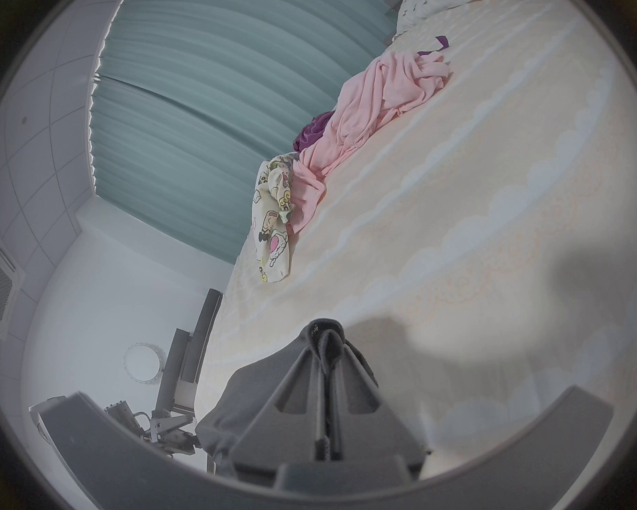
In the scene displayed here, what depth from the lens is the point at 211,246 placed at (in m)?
2.19

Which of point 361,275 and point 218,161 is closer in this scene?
point 361,275

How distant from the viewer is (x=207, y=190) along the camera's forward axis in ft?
5.19

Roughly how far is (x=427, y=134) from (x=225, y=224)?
2.16 metres

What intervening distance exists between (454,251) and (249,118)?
1.60 metres

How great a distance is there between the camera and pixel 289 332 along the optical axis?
188 mm

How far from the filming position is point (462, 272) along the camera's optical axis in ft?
0.24

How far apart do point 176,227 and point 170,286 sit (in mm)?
769

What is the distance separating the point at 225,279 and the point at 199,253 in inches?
20.11

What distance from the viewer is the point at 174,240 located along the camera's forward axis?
2055mm

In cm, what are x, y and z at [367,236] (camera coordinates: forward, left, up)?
(14.7, -4.1, 1.6)

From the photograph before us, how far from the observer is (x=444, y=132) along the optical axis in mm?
111

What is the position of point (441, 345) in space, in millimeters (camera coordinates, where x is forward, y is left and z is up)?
(67, -57, -42)

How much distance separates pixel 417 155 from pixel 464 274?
0.12 m

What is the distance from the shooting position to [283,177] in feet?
0.96

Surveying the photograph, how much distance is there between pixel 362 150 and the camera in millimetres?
235

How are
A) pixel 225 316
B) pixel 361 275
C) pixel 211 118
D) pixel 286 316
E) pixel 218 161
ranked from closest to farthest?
pixel 361 275, pixel 286 316, pixel 225 316, pixel 211 118, pixel 218 161

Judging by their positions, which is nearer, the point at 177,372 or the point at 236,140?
the point at 236,140

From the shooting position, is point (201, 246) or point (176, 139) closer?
point (176, 139)

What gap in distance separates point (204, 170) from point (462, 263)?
1949 mm

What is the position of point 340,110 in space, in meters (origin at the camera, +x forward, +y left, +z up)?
(0.227, -0.033, 0.221)

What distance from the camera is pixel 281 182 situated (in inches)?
11.39

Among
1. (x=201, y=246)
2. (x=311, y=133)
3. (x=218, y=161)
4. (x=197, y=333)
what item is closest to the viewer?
(x=311, y=133)
